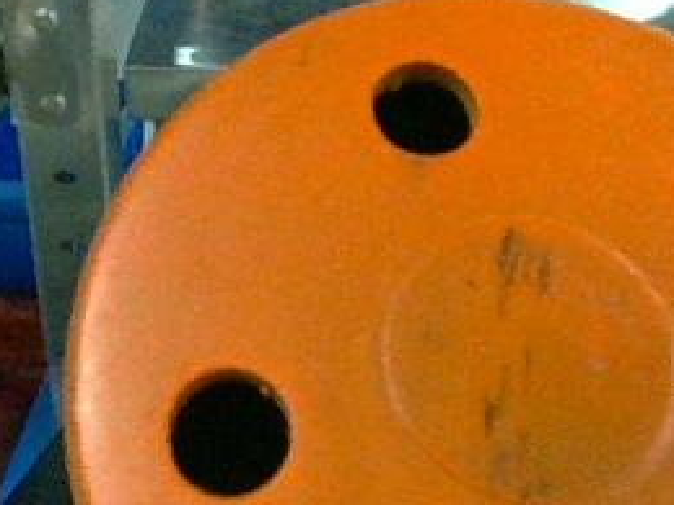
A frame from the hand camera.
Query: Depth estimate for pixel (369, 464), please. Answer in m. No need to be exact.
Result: 0.08 m
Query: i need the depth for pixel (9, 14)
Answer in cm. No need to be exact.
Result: 52 cm
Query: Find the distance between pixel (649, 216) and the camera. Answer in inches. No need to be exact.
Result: 3 in
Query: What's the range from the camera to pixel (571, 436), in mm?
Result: 79 mm
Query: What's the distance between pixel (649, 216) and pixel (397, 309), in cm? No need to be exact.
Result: 2 cm
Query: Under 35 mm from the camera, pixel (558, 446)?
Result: No
